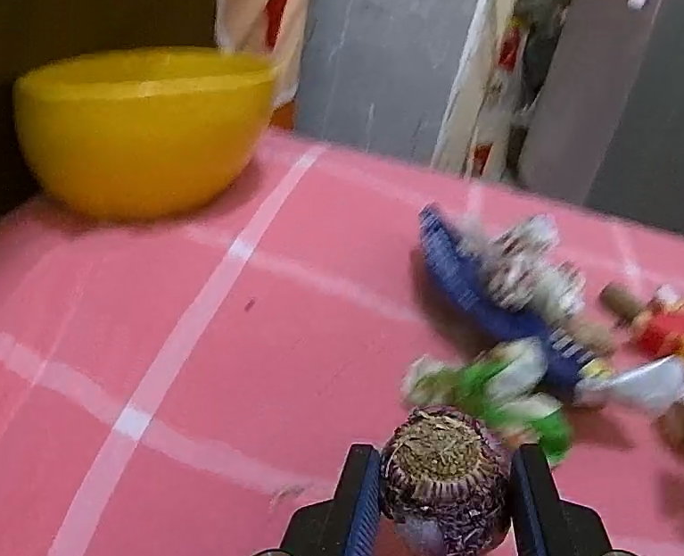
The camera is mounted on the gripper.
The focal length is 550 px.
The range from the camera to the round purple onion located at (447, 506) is 10.3 cm.
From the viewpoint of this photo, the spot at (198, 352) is 19.0 cm away.
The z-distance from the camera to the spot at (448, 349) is 22.2 cm.
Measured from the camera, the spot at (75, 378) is 16.3 cm away.
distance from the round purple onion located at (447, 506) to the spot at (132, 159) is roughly 18.4 cm
